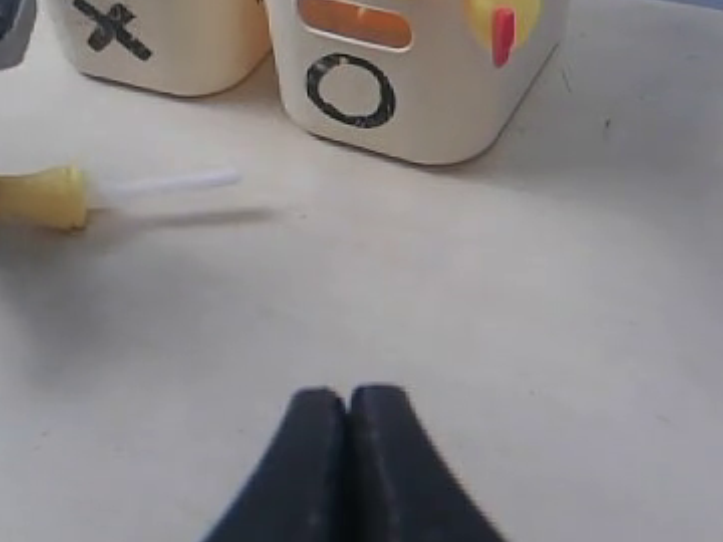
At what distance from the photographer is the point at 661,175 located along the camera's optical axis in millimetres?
640

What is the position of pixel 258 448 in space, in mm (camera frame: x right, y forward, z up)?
(-52, 502, -88)

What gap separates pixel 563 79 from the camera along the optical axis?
719 mm

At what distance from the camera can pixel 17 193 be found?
0.582m

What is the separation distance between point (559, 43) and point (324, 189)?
243 mm

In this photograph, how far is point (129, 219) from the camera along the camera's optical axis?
0.625 m

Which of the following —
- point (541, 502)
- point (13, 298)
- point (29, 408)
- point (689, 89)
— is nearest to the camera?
point (541, 502)

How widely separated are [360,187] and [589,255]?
0.497ft

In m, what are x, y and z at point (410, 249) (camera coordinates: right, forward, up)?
(0.030, 0.598, 0.013)

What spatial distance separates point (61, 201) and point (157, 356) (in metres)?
0.116

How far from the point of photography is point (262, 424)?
511 mm

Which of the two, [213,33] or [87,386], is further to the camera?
[213,33]

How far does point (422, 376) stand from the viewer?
0.530 metres

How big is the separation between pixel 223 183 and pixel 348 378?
0.575 feet

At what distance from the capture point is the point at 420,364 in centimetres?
53.6

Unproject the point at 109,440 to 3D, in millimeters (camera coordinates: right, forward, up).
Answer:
(-127, 508, -85)

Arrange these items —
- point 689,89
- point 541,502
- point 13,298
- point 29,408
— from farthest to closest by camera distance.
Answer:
point 689,89 → point 13,298 → point 29,408 → point 541,502

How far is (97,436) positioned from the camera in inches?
20.05

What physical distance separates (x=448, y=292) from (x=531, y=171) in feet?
0.402

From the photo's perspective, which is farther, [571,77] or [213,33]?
[571,77]

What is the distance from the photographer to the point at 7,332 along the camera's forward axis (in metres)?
0.561

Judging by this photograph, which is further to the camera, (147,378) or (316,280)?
(316,280)

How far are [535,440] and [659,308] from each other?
0.389 ft
